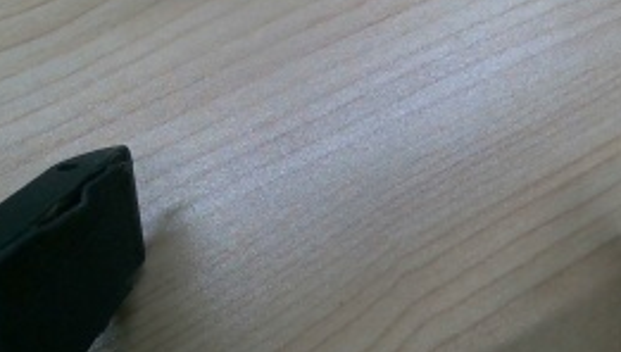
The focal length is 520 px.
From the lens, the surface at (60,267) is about 7 centimeters away.
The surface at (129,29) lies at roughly 12 centimeters from the camera.
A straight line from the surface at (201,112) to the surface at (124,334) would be 5 centimeters long.
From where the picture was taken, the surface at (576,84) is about 11 centimeters away.
